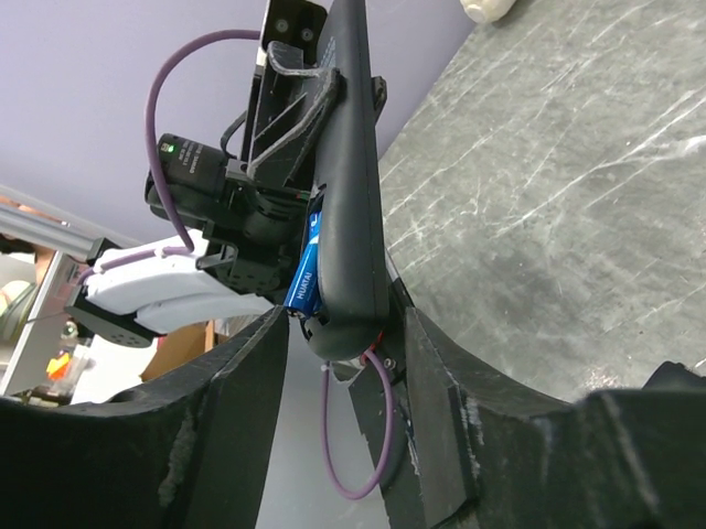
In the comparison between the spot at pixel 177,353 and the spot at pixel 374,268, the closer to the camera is the spot at pixel 374,268.
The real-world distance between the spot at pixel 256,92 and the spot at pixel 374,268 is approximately 19cm.
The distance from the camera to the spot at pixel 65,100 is 58cm.
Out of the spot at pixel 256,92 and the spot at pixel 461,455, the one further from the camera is the spot at pixel 256,92.
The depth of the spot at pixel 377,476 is 40cm.
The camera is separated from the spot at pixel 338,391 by 53cm.
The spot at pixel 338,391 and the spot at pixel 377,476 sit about 14cm from each other.
